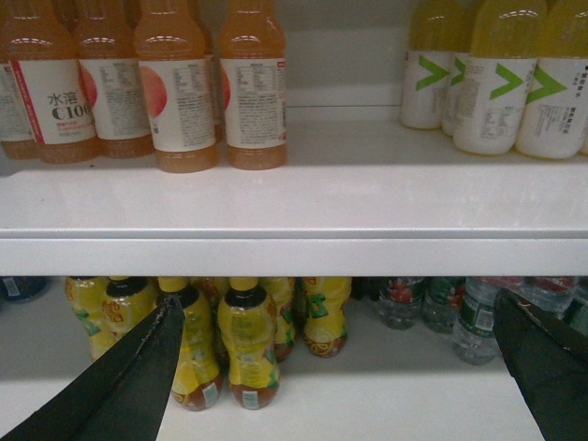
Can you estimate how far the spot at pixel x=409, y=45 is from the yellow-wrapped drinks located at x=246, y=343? 42.0 centimeters
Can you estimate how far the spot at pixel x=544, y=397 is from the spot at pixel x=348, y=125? 48.8 centimeters
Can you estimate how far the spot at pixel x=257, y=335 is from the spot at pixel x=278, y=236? 17.1 centimeters
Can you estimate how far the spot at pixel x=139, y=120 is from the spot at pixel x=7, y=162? 16.8 centimeters
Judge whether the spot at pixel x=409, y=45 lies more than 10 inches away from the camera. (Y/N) Y
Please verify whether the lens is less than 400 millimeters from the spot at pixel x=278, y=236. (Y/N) Y
